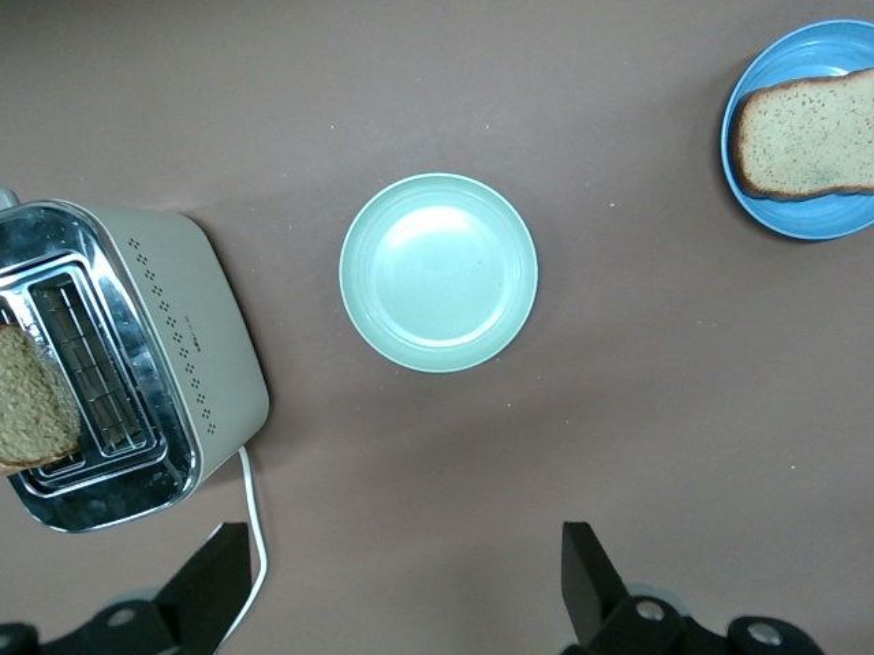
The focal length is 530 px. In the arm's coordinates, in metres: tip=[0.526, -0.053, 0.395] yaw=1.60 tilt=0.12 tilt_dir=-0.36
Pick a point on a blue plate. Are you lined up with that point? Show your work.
Blue plate: pixel (439, 258)
Going straight down, the gripper lands at: (448, 319)
Error right in the picture ≈ -0.008 m
Error up in the picture ≈ 0.063 m
Picture right, in the arm's axes = (cos(yaw), sin(yaw)) = (cos(1.60), sin(1.60)) = (-0.029, 1.000)
Picture up, in the arm's axes = (-sin(yaw), cos(yaw)) = (-1.000, -0.029)
Move = error right * picture right + error up * picture up = -0.008 * (-0.029, 1.000) + 0.063 * (-1.000, -0.029) = (-0.063, -0.010) m
Goal = tip + move = (0.526, -0.053) + (-0.063, -0.010) = (0.463, -0.063) m
Length of the move = sqrt((-0.063)^2 + (-0.010)^2) = 0.064 m
Lined up (within 0.02 m)? 0.064 >= 0.02, so no
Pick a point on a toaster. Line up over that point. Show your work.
Toaster: pixel (119, 292)
Going straight down, the gripper lands at: (448, 319)
Error right in the picture ≈ -0.232 m
Error up in the picture ≈ 0.052 m
Picture right, in the arm's axes = (cos(yaw), sin(yaw)) = (cos(1.60), sin(1.60)) = (-0.029, 1.000)
Picture up, in the arm's axes = (-sin(yaw), cos(yaw)) = (-1.000, -0.029)
Move = error right * picture right + error up * picture up = -0.232 * (-0.029, 1.000) + 0.052 * (-1.000, -0.029) = (-0.045, -0.234) m
Goal = tip + move = (0.526, -0.053) + (-0.045, -0.234) = (0.481, -0.287) m
Length of the move = sqrt((-0.045)^2 + (-0.234)^2) = 0.238 m
Lined up to begin with (within 0.02 m)? 0.238 >= 0.02, so no
